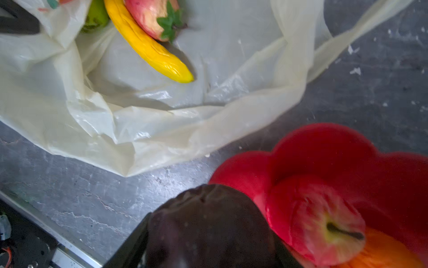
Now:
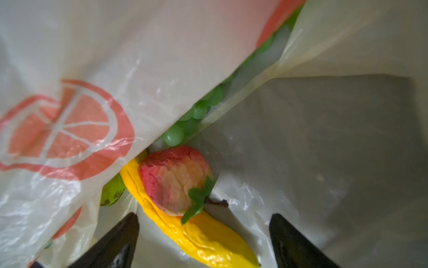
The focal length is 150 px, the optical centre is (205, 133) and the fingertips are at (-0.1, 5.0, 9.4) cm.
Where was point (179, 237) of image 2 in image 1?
[146, 47]
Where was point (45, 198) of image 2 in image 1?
out of view
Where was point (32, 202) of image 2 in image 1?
out of view
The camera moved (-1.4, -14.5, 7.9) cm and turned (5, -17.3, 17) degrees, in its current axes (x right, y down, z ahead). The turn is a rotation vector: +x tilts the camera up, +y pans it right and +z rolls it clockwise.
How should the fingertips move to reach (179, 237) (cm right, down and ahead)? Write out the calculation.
Match in image 1: (146, 47)
Lens distortion: small, but non-square pixels can throw off triangulation
Estimated depth ≈ 12.5 cm
Right of the camera ≈ -2.2 cm
Down from the camera ≈ 8.1 cm
Offset = (right, down, depth) − fingertips = (-2.2, 8.1, 12.5) − (-0.1, 5.0, 9.4) = (-2.1, 3.1, 3.1) cm
Between the fingers? no
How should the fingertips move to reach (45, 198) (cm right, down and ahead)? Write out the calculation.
Match in image 1: out of view, so can't triangulate
Estimated depth ≈ 7.8 cm
Right of the camera ≈ -8.3 cm
Down from the camera ≈ 3.1 cm
Offset = (right, down, depth) − fingertips = (-8.3, 3.1, 7.8) − (-0.1, 5.0, 9.4) = (-8.2, -1.9, -1.6) cm
Between the fingers? no
